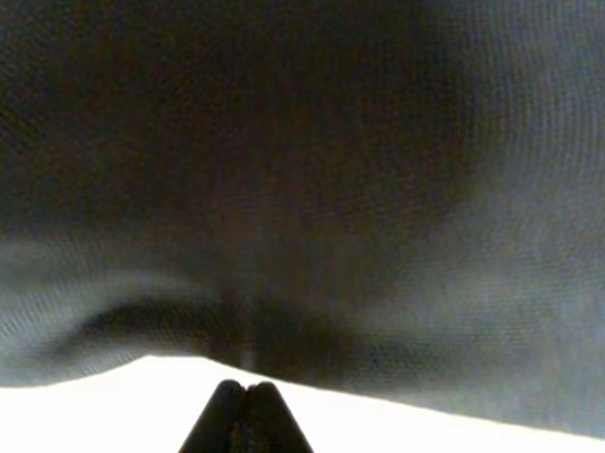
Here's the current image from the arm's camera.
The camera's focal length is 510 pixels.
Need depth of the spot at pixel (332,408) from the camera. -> 13.3 cm
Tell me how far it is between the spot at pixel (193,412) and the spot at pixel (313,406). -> 3.1 cm
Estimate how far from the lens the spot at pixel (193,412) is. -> 13.1 cm
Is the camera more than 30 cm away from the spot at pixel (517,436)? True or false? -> false
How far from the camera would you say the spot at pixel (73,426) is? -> 13.3 cm
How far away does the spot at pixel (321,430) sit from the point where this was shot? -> 13.9 cm
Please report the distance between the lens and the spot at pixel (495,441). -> 14.6 cm
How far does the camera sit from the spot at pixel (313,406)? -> 13.3 cm
